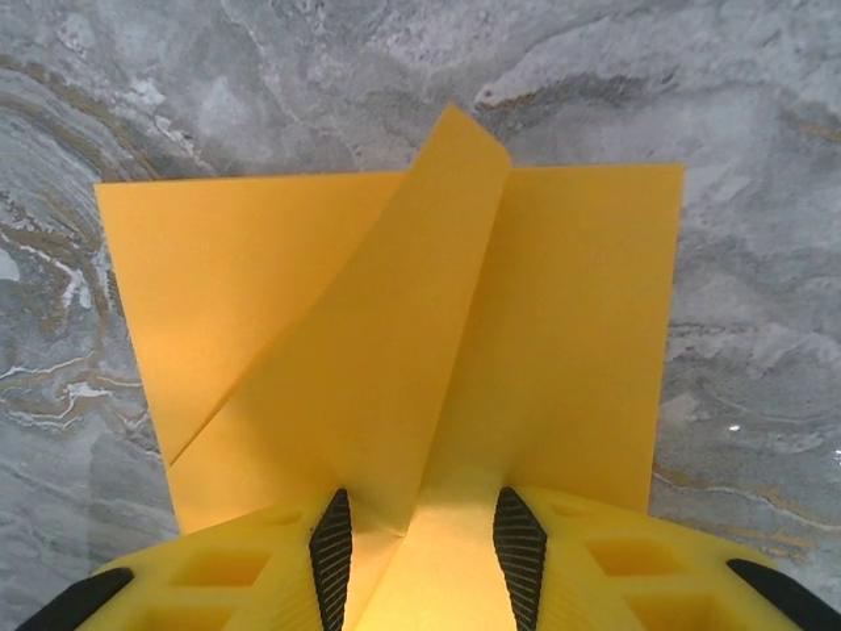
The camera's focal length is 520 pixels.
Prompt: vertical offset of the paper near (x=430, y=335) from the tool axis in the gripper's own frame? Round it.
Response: Up by 3 centimetres.

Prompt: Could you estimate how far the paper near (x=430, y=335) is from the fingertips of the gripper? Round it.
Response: Approx. 3 centimetres.

